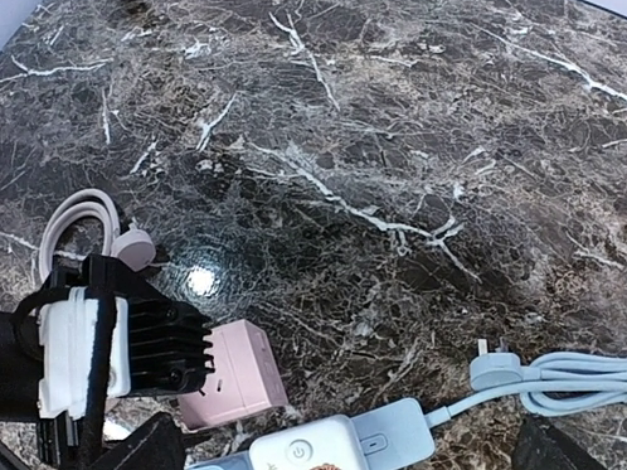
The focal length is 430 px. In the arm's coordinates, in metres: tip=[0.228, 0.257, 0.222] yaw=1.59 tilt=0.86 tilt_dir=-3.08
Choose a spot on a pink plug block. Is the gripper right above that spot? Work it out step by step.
Pink plug block: pixel (243, 386)
Going straight down, the gripper lands at: (365, 417)
Offset right in the picture ≈ -0.073 m
Offset up in the picture ≈ 0.018 m
Picture right, in the arm's axes = (cos(yaw), sin(yaw)) = (cos(1.59), sin(1.59)) = (-0.019, 1.000)
Picture up, in the arm's axes = (-sin(yaw), cos(yaw)) = (-1.000, -0.019)
Move = offset right × picture right + offset up × picture up = -0.073 × (-0.019, 1.000) + 0.018 × (-1.000, -0.019) = (-0.017, -0.073) m
New position = tip + move = (0.228, 0.257) + (-0.017, -0.073) = (0.211, 0.184) m
Length of the move = √((-0.017)² + (-0.073)²) = 0.075 m
Lined up (within 0.02 m)? 0.075 ≥ 0.02, so no
